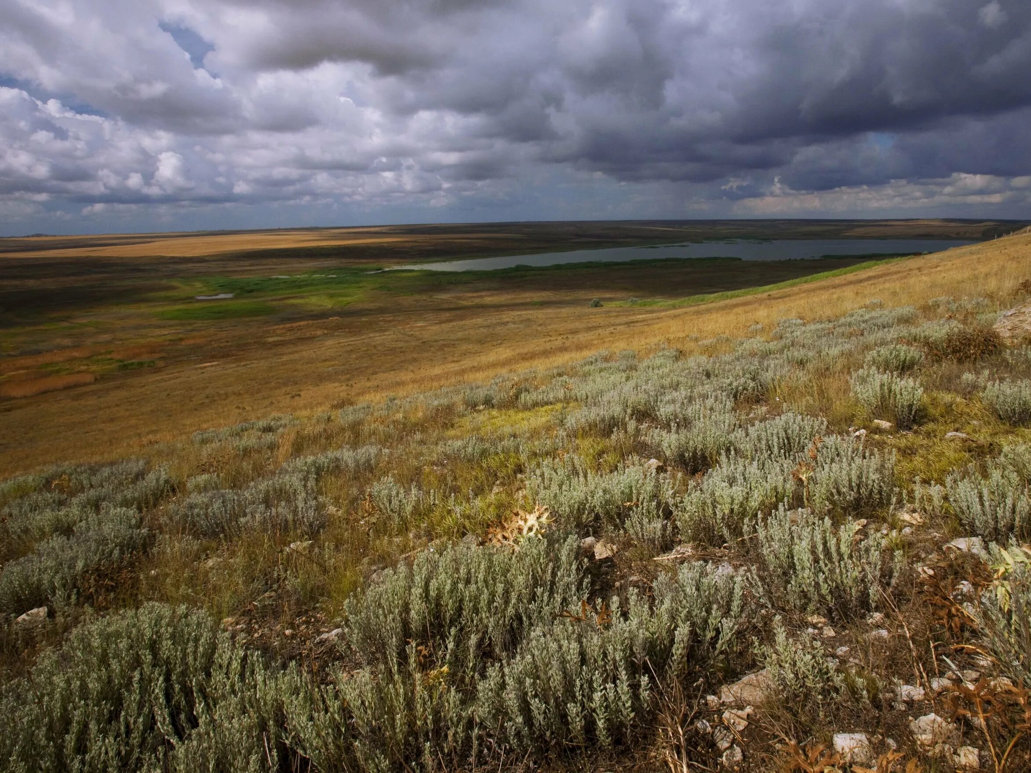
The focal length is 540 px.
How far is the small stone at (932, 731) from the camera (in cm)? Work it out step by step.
Endpoints: (909, 728), (955, 728)
Physical span ≈ 15.8 cm
Apparent span = 955 - 909 = 46 px
Distance = focal length * physical span / apparent span = 540 * 15.8 / 46 = 185.5 cm
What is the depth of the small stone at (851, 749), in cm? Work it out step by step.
Endpoints: (833, 748), (872, 748)
Physical span ≈ 13.1 cm
Apparent span = 872 - 833 = 39 px
Distance = focal length * physical span / apparent span = 540 * 13.1 / 39 = 181.4 cm
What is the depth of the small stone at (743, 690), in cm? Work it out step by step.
Endpoints: (720, 703), (773, 679)
Physical span ≈ 23.7 cm
Apparent span = sqrt((773 - 720)^2 + (703 - 679)^2) = 58 px
Distance = focal length * physical span / apparent span = 540 * 23.7 / 58 = 220.7 cm
